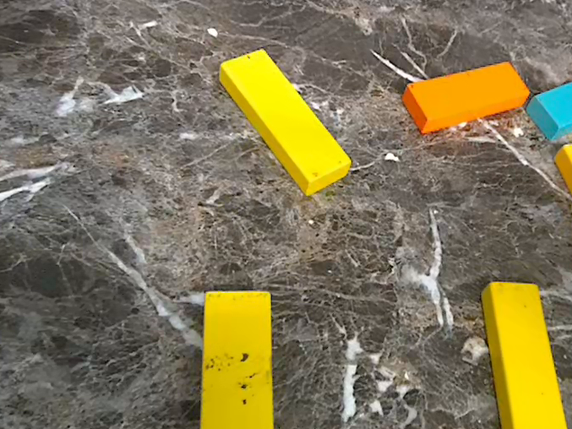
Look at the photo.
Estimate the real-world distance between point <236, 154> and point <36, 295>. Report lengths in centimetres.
11.8 cm.
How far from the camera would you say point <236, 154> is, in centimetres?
33.4 cm.
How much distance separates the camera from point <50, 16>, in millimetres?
369 mm.
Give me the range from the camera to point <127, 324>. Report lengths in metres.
0.278 m.
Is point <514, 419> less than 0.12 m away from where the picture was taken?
No.
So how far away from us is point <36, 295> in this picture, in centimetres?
28.1 cm.
